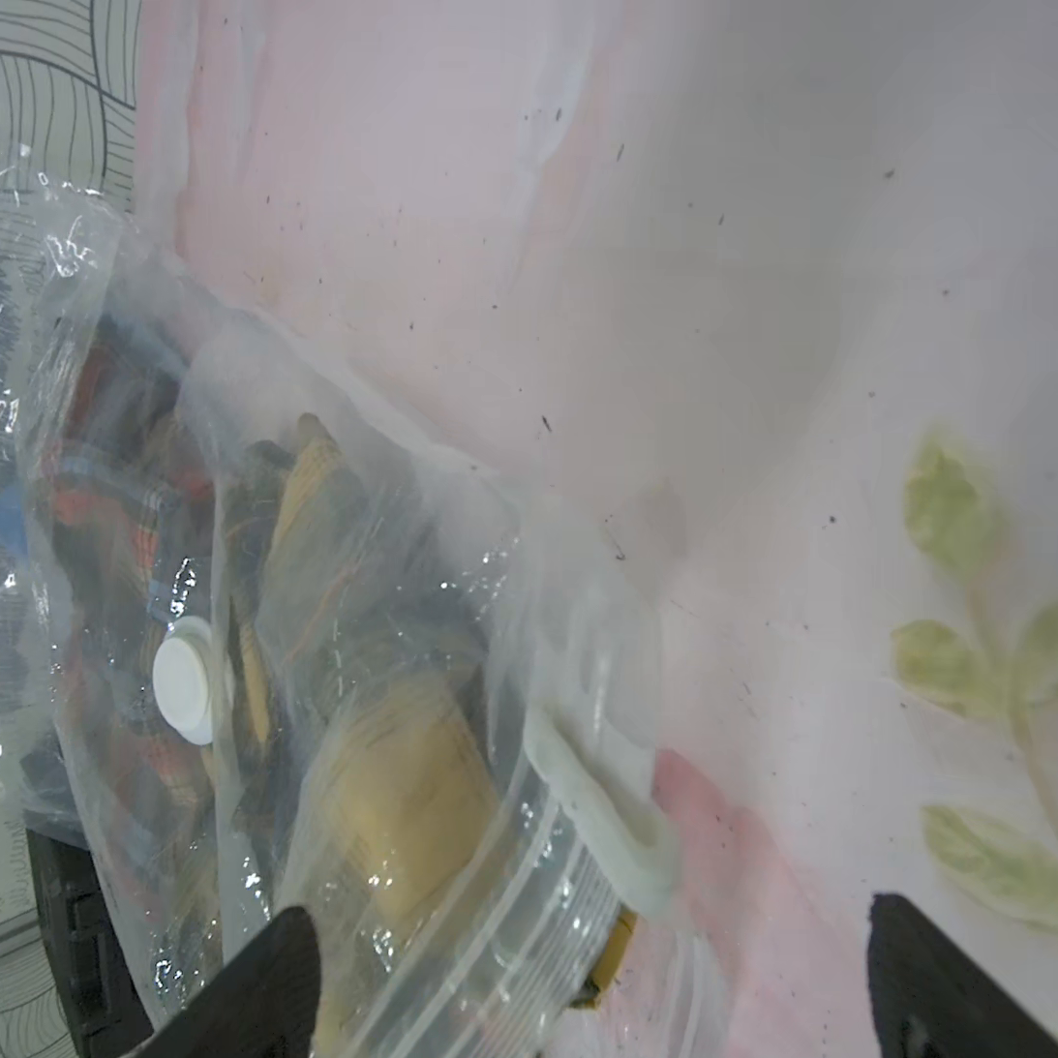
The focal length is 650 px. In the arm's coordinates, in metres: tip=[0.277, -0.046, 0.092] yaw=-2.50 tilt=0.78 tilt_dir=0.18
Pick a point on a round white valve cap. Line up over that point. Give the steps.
Round white valve cap: at (183, 691)
Where the gripper would land: (816, 760)
Gap right in the image ≈ -0.265 m
Gap up in the image ≈ -0.028 m (measured in the arm's xy plane; from this camera angle, the point appears above the landing spot)
Image right, in the arm's axes = (cos(yaw), sin(yaw)) = (cos(-2.50), sin(-2.50)) = (-0.801, -0.598)
Image up, in the arm's axes = (-sin(yaw), cos(yaw)) = (0.598, -0.801)
Move = gap right × image right + gap up × image up = -0.265 × (-0.801, -0.598) + (-0.028) × (0.598, -0.801) = (0.196, 0.181) m
New position = tip + move = (0.277, -0.046) + (0.196, 0.181) = (0.473, 0.135) m
Length of the move = √(0.196² + 0.181²) = 0.267 m
Lined up before moving (within 0.02 m)? 0.267 ≥ 0.02, so no
